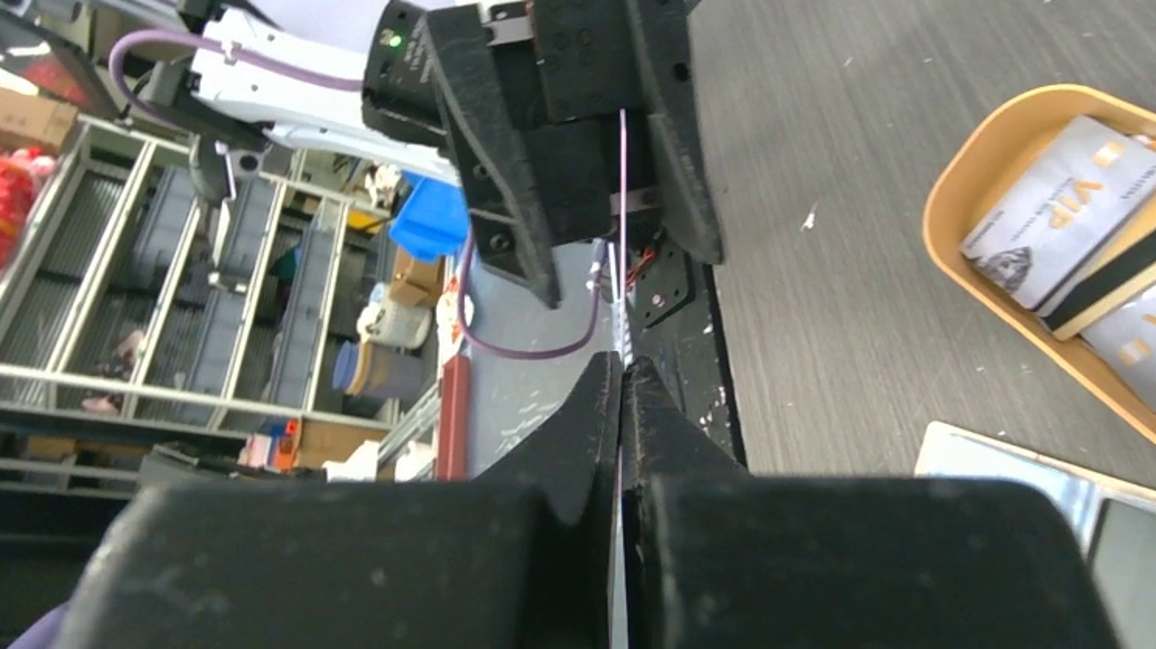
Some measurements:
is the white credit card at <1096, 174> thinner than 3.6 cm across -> No
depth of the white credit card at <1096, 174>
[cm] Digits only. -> 30.8
